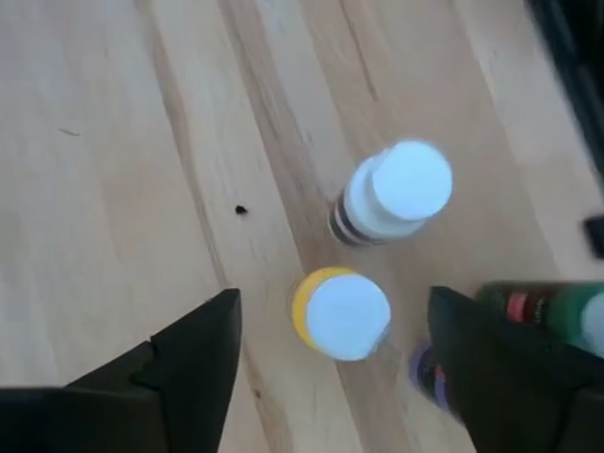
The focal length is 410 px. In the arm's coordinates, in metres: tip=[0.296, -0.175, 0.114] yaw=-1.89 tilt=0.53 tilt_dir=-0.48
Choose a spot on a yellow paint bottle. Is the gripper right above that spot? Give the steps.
Yellow paint bottle: at (339, 312)
Where the gripper would land: (323, 302)
Error right in the picture ~ 0.005 m
Error up in the picture ~ -0.003 m
Picture right, in the arm's axes = (cos(yaw), sin(yaw)) = (cos(-1.89), sin(-1.89)) = (-0.314, -0.949)
Picture up, in the arm's axes = (-sin(yaw), cos(yaw)) = (0.949, -0.314)
Move = error right * picture right + error up * picture up = 0.005 * (-0.314, -0.949) + (-0.003) * (0.949, -0.314) = (-0.004, -0.004) m
Target = tip + move = (0.296, -0.175) + (-0.004, -0.004) = (0.292, -0.179) m
Distance to move = sqrt((-0.004)**2 + (-0.004)**2) = 0.006 m
Lined up (within 0.02 m)? 0.006 < 0.02, so yes
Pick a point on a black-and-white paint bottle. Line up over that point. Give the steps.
Black-and-white paint bottle: at (385, 195)
Where the gripper would land: (323, 302)
Error right in the picture ~ 0.020 m
Error up in the picture ~ 0.033 m
Picture right, in the arm's axes = (cos(yaw), sin(yaw)) = (cos(-1.89), sin(-1.89)) = (-0.314, -0.949)
Picture up, in the arm's axes = (-sin(yaw), cos(yaw)) = (0.949, -0.314)
Move = error right * picture right + error up * picture up = 0.020 * (-0.314, -0.949) + 0.033 * (0.949, -0.314) = (0.025, -0.029) m
Target = tip + move = (0.296, -0.175) + (0.025, -0.029) = (0.321, -0.204) m
Distance to move = sqrt(0.025**2 + (-0.029)**2) = 0.038 m
Lined up before moving (within 0.02 m)? 0.038 >= 0.02, so no
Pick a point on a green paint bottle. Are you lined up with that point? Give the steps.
Green paint bottle: at (588, 313)
Where the gripper would land: (323, 302)
Error right in the picture ~ 0.099 m
Error up in the picture ~ -0.005 m
Picture right, in the arm's axes = (cos(yaw), sin(yaw)) = (cos(-1.89), sin(-1.89)) = (-0.314, -0.949)
Picture up, in the arm's axes = (-sin(yaw), cos(yaw)) = (0.949, -0.314)
Move = error right * picture right + error up * picture up = 0.099 * (-0.314, -0.949) + (-0.005) * (0.949, -0.314) = (-0.036, -0.092) m
Target = tip + move = (0.296, -0.175) + (-0.036, -0.092) = (0.260, -0.267) m
Distance to move = sqrt((-0.036)**2 + (-0.092)**2) = 0.099 m
Lined up (within 0.02 m)? 0.099 >= 0.02, so no
